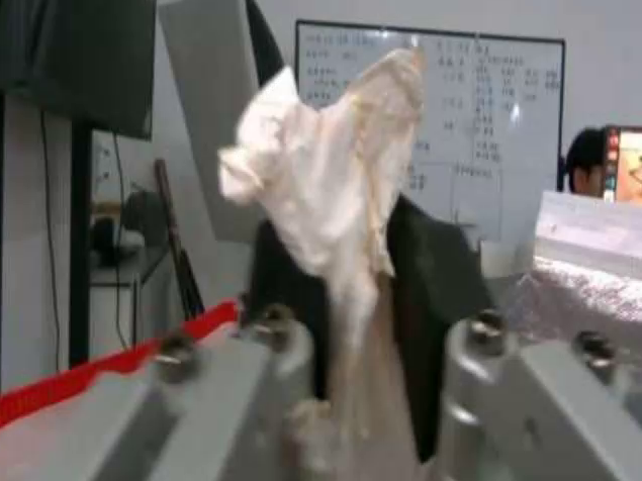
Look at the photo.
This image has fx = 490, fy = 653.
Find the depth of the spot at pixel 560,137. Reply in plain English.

2.89 meters from the camera.

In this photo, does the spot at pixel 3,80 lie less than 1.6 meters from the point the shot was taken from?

Yes

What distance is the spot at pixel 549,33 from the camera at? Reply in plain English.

The depth is 2.85 meters.

